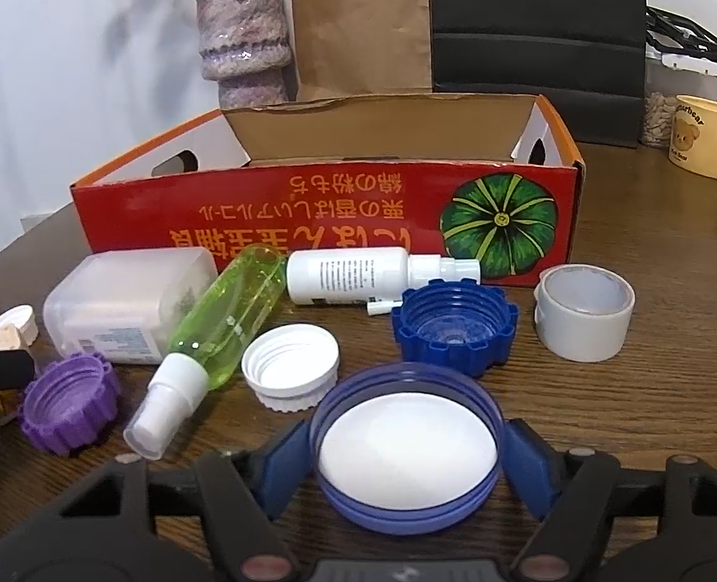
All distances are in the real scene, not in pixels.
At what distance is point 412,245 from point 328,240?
4.7 cm

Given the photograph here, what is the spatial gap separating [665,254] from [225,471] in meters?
0.301

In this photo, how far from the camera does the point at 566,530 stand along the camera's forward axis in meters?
0.060

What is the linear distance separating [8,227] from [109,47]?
770 mm

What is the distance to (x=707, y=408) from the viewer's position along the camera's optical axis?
15.7cm

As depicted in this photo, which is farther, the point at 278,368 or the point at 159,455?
the point at 278,368

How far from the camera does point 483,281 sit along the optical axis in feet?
0.823

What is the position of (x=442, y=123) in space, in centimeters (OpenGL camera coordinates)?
(7.7, 16.1, -42.6)

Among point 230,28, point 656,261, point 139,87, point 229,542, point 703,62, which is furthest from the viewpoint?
point 139,87

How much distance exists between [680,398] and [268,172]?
0.753 ft

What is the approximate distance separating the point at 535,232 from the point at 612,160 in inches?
12.07

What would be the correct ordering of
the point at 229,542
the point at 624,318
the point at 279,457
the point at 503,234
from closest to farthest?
the point at 229,542 → the point at 279,457 → the point at 624,318 → the point at 503,234

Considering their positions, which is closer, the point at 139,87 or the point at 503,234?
the point at 503,234

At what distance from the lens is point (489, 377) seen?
193 millimetres

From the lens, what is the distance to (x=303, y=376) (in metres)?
0.186

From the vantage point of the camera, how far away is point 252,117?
471 mm

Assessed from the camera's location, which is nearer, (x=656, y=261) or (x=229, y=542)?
(x=229, y=542)

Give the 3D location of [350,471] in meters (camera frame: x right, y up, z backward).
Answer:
(-0.003, -0.054, -0.136)

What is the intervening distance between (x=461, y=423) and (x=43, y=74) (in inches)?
46.85

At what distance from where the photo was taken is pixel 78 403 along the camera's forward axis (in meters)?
0.183

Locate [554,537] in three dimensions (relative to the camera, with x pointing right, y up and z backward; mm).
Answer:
(29, -37, -59)

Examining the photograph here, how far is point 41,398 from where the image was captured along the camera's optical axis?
0.186 m

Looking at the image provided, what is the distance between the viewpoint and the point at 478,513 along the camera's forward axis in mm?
130
